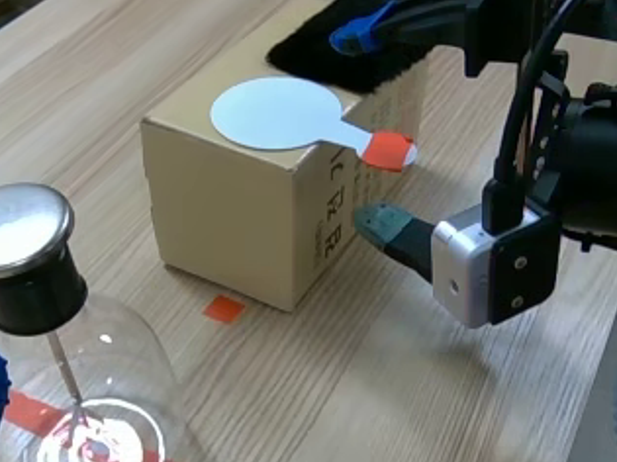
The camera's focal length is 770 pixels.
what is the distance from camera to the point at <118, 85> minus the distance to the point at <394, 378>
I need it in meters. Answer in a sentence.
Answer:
From the viewpoint, the point at <118, 85> is farther than the point at <394, 378> by approximately 0.237 m.
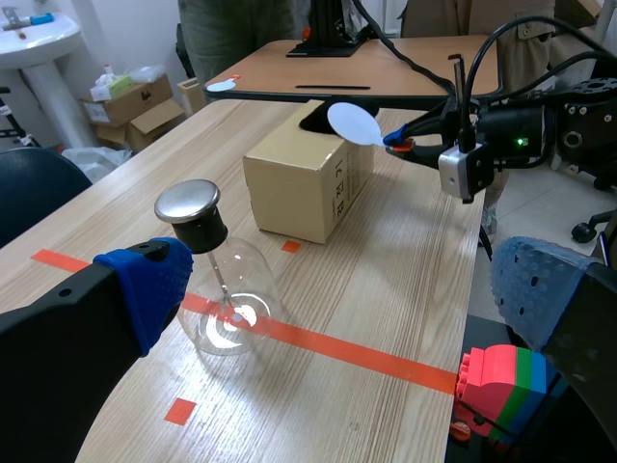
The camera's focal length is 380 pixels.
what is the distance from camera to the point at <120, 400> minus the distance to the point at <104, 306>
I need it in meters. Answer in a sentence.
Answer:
From the viewpoint, the point at <120, 400> is farther than the point at <104, 306> by approximately 0.245 m.
